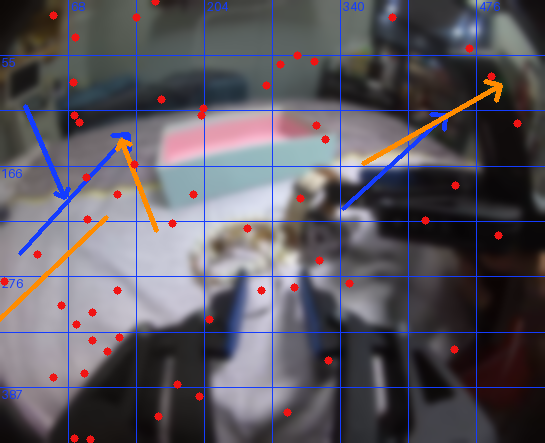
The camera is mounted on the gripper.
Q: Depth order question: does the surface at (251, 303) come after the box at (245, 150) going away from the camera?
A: no
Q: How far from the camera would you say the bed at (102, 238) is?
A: 14.7 centimetres
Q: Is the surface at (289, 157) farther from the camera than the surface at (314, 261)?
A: yes
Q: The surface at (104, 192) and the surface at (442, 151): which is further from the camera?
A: the surface at (442, 151)
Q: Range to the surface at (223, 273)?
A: 14.0 centimetres
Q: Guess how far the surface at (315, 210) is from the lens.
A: 18.5 centimetres
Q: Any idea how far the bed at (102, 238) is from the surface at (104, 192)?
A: 11.1 centimetres
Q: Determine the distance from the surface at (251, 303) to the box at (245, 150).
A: 13.7 centimetres
